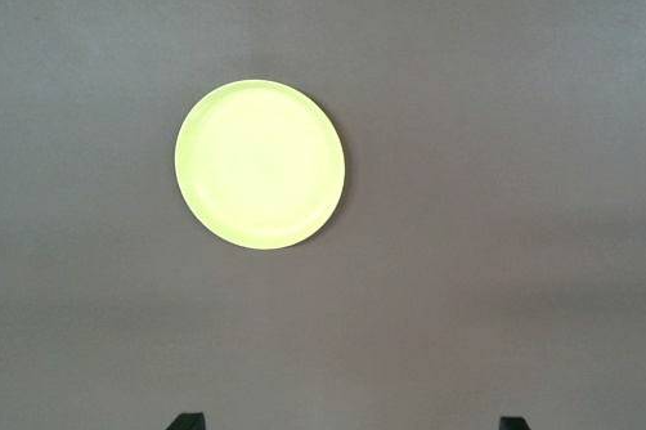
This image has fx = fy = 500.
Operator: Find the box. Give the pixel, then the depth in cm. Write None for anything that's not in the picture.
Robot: None
Operator: Where in the image can you see the yellow plate? Write None for anything that's not in the picture.
Robot: [260, 165]
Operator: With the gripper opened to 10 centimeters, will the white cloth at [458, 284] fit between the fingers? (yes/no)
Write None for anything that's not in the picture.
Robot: None
